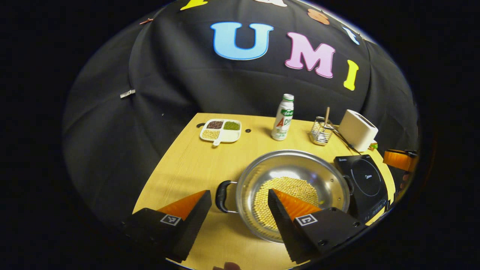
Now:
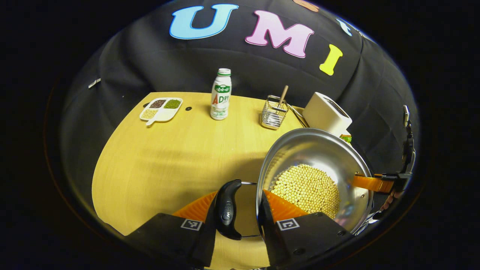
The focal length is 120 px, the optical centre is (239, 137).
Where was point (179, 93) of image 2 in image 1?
[230, 116]
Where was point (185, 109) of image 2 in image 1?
[245, 131]
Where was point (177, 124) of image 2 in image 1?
[244, 145]
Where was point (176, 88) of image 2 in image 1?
[224, 110]
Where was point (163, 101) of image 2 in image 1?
[220, 122]
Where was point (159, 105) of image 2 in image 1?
[217, 126]
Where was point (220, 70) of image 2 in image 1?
[285, 96]
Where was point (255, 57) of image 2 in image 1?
[294, 81]
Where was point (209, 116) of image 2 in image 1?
[270, 137]
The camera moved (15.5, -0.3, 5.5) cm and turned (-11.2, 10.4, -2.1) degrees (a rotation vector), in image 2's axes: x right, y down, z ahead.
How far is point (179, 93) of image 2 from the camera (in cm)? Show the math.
In image 1: (230, 116)
Lens distortion: too large to triangulate
Estimated depth ≈ 52.4 cm
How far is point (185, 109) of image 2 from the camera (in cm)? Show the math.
In image 1: (245, 131)
Lens distortion: too large to triangulate
Estimated depth ≈ 44.0 cm
